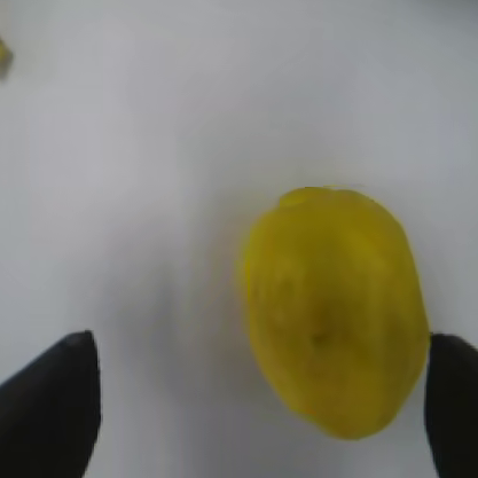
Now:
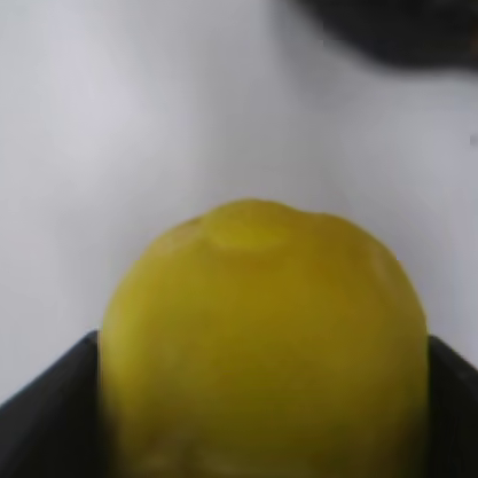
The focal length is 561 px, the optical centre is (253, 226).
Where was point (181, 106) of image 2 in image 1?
out of view
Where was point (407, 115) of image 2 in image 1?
out of view
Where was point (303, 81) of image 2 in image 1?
out of view
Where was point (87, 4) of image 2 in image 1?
out of view
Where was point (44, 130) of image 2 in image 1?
out of view
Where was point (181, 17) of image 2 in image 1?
out of view
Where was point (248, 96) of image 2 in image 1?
out of view
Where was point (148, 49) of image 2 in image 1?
out of view
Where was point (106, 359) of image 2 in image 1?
on the gripper
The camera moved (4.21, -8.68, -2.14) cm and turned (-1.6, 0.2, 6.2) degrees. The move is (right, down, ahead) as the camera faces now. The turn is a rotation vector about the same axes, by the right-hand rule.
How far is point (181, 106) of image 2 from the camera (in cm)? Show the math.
In image 1: out of view, so can't triangulate
Depth by eye ≈ 22.6 cm
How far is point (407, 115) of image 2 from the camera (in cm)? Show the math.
In image 1: out of view, so can't triangulate
Depth by eye ≈ 23.9 cm
